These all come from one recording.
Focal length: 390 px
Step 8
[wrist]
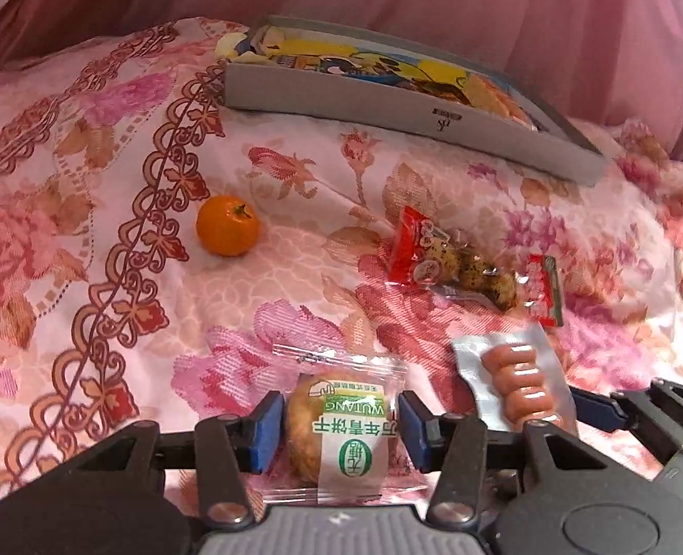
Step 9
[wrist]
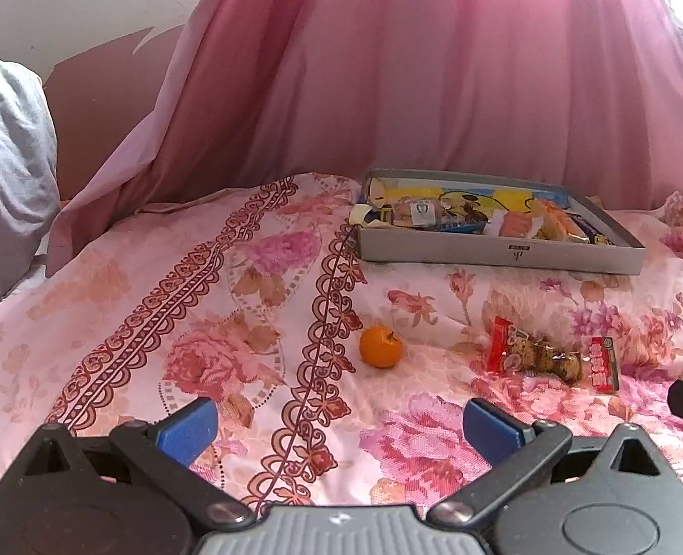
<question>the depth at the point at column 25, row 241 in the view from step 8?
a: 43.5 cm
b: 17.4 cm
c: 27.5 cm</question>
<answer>b</answer>
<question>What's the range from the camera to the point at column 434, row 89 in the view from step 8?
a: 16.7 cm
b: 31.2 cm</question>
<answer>b</answer>
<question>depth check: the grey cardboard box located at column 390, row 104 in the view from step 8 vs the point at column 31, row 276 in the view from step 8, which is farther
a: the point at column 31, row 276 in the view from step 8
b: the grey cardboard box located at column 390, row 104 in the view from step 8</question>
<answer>b</answer>
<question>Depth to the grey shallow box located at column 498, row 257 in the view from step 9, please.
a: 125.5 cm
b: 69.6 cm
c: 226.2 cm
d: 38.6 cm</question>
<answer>d</answer>
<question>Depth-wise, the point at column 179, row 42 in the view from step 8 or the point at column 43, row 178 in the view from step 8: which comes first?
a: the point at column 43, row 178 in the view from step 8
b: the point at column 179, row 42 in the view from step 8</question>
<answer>a</answer>
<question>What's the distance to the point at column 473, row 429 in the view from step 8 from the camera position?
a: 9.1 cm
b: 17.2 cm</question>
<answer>a</answer>
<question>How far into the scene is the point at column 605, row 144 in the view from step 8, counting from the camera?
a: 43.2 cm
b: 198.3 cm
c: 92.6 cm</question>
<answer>a</answer>
